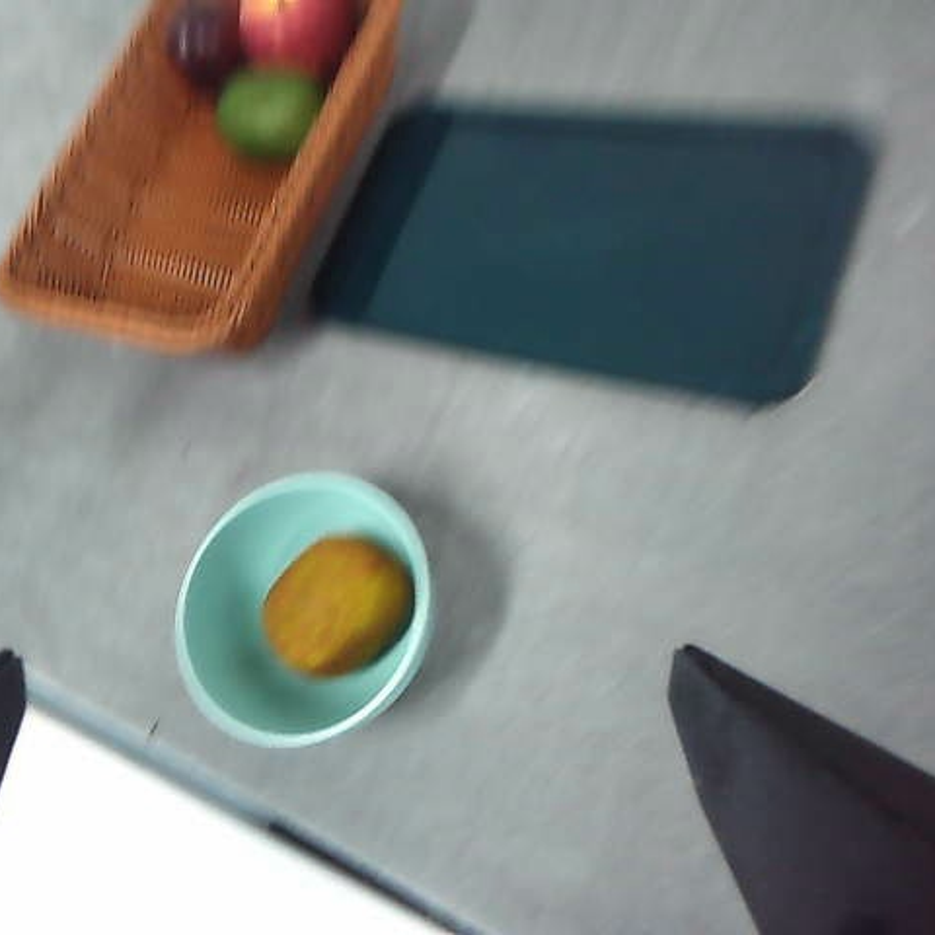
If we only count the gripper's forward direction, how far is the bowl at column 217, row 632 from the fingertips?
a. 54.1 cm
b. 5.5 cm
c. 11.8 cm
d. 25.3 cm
d
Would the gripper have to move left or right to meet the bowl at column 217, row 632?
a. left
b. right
a
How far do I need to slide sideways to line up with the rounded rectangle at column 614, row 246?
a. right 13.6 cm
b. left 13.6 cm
a
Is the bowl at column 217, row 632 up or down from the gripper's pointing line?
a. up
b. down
b
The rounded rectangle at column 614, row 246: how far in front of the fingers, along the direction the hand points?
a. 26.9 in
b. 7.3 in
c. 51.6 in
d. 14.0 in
d
